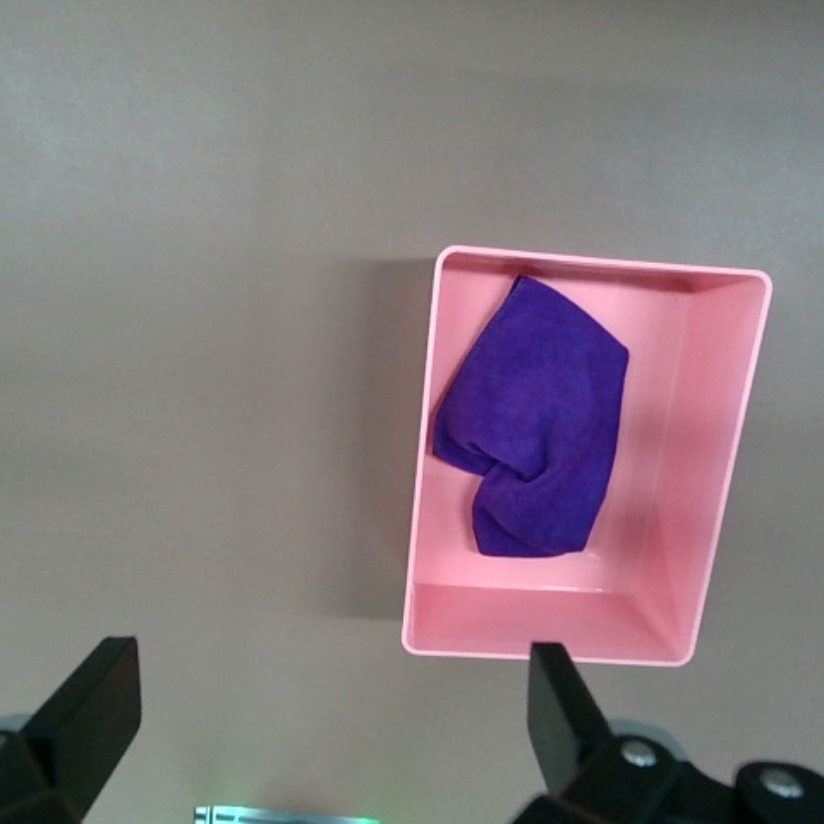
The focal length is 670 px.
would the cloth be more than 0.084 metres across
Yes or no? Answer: yes
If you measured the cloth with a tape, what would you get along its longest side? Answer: ~0.239 metres
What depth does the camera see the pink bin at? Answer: ~0.527 metres
